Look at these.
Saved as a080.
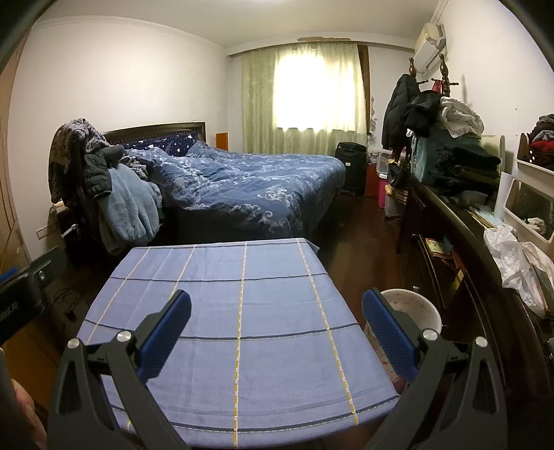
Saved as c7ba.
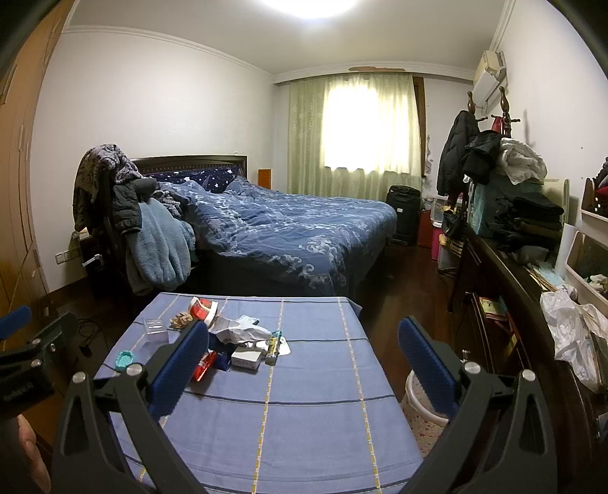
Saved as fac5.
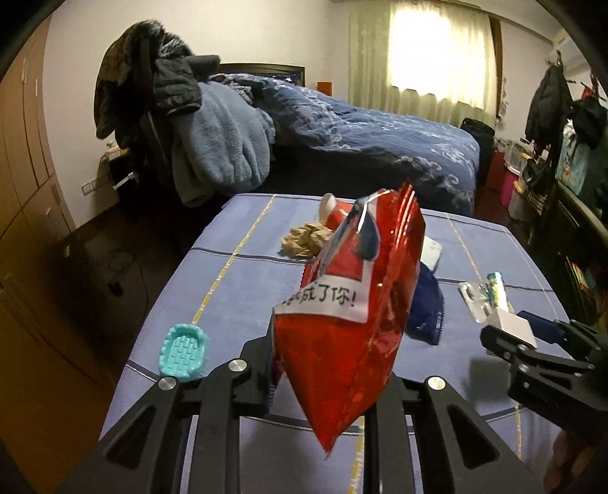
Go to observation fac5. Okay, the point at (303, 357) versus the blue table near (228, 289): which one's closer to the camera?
the point at (303, 357)

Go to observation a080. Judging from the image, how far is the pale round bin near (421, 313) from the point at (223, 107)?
154.3 in

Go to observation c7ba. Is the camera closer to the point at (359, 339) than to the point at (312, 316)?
yes

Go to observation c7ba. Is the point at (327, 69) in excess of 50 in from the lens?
yes

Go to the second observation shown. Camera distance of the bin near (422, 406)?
14.4 in or so.

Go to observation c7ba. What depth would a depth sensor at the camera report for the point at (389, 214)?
Depth: 72.6 in.

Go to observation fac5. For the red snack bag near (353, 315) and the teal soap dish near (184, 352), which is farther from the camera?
The teal soap dish is further away.

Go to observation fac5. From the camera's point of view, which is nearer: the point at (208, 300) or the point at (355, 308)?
The point at (355, 308), I think.

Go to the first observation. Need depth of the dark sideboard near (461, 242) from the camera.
Close to 20.0 in.

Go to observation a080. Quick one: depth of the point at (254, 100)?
Roughly 124.6 in from the viewpoint.

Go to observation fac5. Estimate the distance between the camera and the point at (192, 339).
I'd say 7.1 in.

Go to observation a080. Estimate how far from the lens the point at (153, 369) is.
Maybe 2.4 in.

